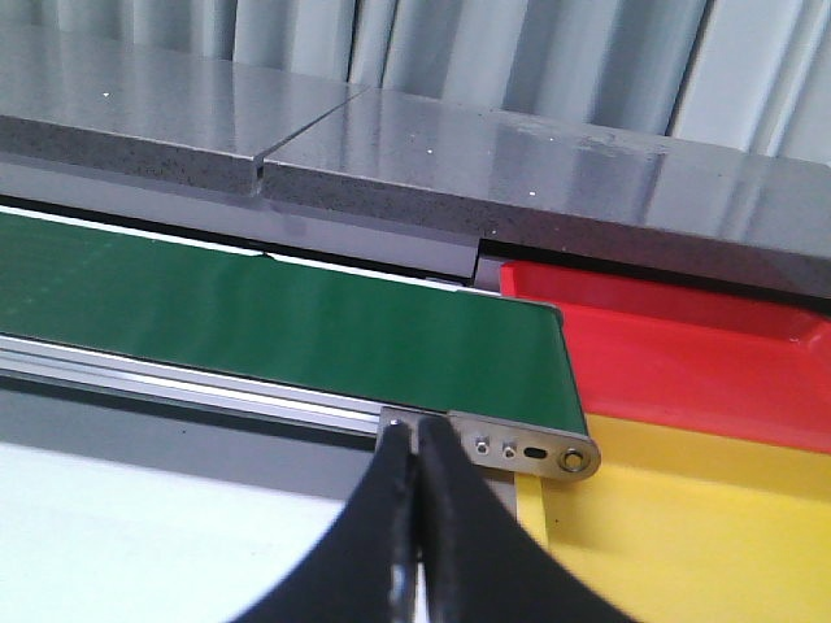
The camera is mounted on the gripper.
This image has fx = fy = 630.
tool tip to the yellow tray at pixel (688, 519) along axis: 0.206 metres
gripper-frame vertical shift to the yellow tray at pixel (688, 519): down 0.184 metres
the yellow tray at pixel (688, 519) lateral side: right
